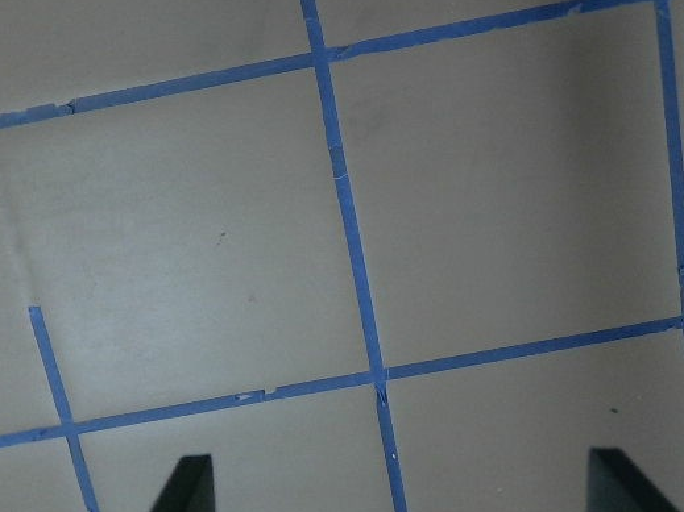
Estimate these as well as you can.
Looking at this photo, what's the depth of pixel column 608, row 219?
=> About 17.5 in
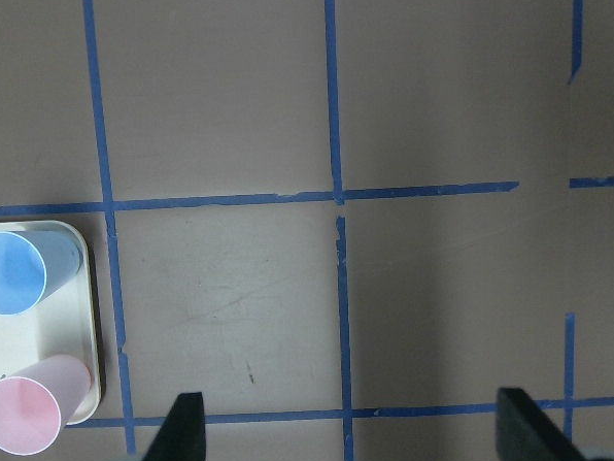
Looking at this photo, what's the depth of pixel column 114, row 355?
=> About 20.5 in
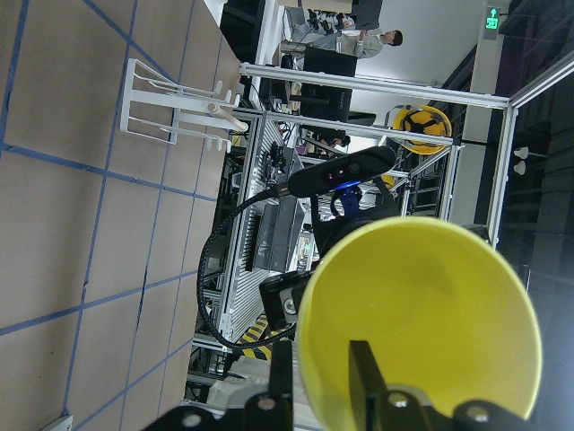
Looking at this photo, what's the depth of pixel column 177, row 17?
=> About 35.6 in
